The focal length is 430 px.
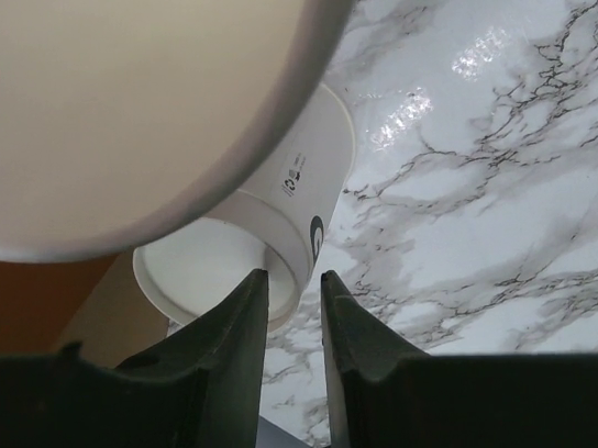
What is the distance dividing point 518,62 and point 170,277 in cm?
17.9

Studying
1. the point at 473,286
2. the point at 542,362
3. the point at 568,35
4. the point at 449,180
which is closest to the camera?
the point at 542,362

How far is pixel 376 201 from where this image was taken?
253mm

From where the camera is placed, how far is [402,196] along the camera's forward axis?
0.812 ft

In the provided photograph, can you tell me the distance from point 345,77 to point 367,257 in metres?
0.12

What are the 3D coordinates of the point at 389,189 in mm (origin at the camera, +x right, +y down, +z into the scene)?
(52, -20, 246)

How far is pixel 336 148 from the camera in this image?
0.20m

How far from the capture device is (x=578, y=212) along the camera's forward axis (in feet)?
0.77

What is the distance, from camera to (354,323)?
0.09m

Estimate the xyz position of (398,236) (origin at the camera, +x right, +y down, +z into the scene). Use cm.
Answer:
(6.2, 0.8, 26.6)

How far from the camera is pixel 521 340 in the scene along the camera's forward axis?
0.30m

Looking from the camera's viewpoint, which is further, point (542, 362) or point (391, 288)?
point (391, 288)

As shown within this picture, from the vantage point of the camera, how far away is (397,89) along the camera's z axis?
21.1 cm

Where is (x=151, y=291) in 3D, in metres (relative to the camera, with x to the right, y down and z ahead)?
(-0.056, 0.026, 0.165)

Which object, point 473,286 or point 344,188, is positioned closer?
point 344,188

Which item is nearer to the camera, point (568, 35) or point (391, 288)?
point (568, 35)

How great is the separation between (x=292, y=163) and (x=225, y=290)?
0.182ft

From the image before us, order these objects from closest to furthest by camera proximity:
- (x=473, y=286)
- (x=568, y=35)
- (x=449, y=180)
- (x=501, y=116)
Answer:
(x=568, y=35) → (x=501, y=116) → (x=449, y=180) → (x=473, y=286)

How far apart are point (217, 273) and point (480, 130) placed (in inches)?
5.89

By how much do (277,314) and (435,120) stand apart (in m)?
0.13

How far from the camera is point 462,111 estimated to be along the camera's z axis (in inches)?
8.32

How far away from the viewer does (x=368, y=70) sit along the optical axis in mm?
208

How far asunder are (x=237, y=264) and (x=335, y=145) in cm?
7.8
